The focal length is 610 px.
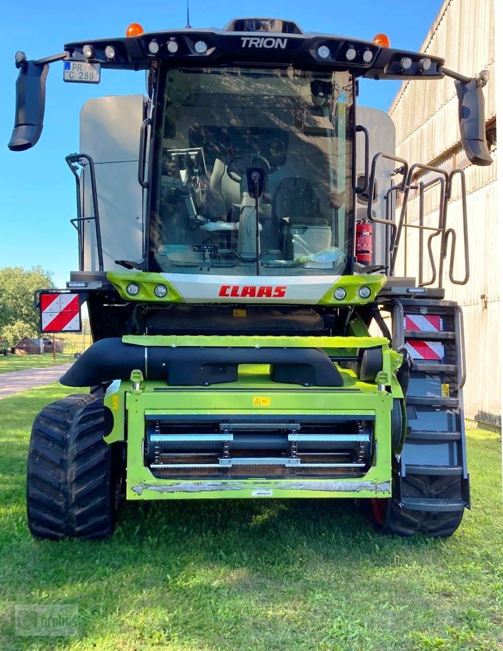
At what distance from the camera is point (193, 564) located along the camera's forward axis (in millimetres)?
3578

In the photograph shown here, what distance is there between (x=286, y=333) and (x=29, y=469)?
195 centimetres

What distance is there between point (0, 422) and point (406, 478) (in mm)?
7499

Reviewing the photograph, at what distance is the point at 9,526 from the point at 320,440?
7.56 ft

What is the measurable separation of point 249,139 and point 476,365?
6.41 metres

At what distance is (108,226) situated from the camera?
5.46m

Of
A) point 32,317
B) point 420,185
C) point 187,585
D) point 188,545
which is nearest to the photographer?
point 187,585

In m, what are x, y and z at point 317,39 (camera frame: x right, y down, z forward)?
(0.42, -1.85, 3.93)

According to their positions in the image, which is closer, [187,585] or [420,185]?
[187,585]

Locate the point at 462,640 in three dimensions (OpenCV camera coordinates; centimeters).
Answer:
(96, 144, 277)

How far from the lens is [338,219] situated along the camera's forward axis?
14.2ft

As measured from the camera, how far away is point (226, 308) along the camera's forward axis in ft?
14.5

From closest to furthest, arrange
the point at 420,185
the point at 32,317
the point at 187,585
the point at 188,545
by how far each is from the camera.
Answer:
the point at 187,585 → the point at 188,545 → the point at 420,185 → the point at 32,317

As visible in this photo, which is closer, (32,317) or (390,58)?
(390,58)

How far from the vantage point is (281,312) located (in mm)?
4430

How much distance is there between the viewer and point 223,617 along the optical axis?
2924 millimetres

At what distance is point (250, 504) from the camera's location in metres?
4.83

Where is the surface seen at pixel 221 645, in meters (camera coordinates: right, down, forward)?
(-0.13, 1.42, 2.70)

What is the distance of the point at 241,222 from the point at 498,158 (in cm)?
583

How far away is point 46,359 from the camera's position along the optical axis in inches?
1578

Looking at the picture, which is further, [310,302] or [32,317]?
[32,317]

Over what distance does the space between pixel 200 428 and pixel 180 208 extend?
60.9 inches

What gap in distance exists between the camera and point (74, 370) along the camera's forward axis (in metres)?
3.72
